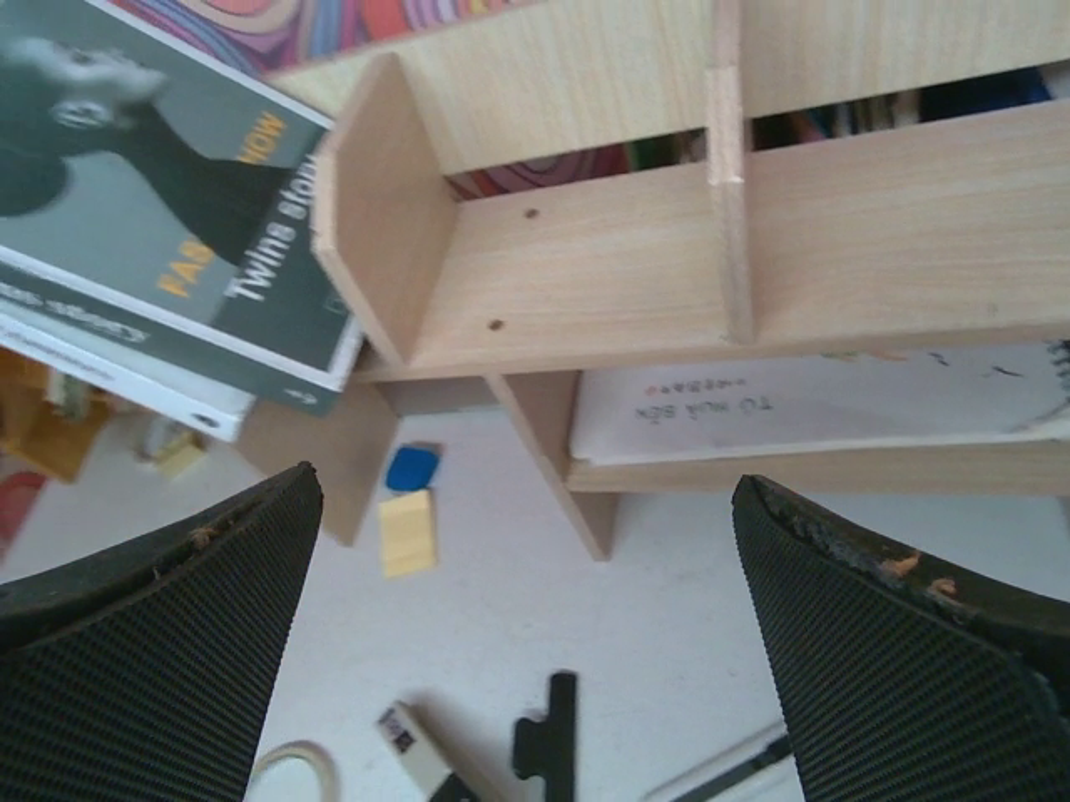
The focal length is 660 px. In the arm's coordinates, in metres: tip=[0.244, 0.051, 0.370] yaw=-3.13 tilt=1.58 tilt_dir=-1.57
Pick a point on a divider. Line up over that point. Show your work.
Divider: pixel (537, 400)
Going straight down, the gripper lands at: (722, 791)
Error right in the image ≈ -0.056 m
Error up in the image ≈ 0.182 m
Image right, in the arm's axes = (cos(yaw), sin(yaw)) = (cos(-3.13), sin(-3.13)) = (-1.000, -0.012)
Image up, in the arm's axes = (-sin(yaw), cos(yaw)) = (0.012, -1.000)
Move = error right × image right + error up × image up = -0.056 × (-1.000, -0.012) + 0.182 × (0.012, -1.000) = (0.058, -0.181) m
Goal = tip + move = (0.244, 0.051) + (0.058, -0.181) = (0.302, -0.130) m
Length of the move = √(0.058² + (-0.181)²) = 0.190 m
Already lined up (within 0.02 m)? 0.190 ≥ 0.02, so no
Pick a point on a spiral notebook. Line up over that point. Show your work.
Spiral notebook: pixel (1005, 393)
Going straight down, the gripper lands at: (722, 791)
Error right in the image ≈ 0.197 m
Error up in the image ≈ 0.156 m
Image right, in the arm's axes = (cos(yaw), sin(yaw)) = (cos(-3.13), sin(-3.13)) = (-1.000, -0.012)
Image up, in the arm's axes = (-sin(yaw), cos(yaw)) = (0.012, -1.000)
Move = error right × image right + error up × image up = 0.197 × (-1.000, -0.012) + 0.156 × (0.012, -1.000) = (-0.195, -0.158) m
Goal = tip + move = (0.244, 0.051) + (-0.195, -0.158) = (0.049, -0.107) m
Length of the move = √((-0.195)² + (-0.158)²) = 0.251 m
Already lined up (within 0.02 m)? 0.251 ≥ 0.02, so no
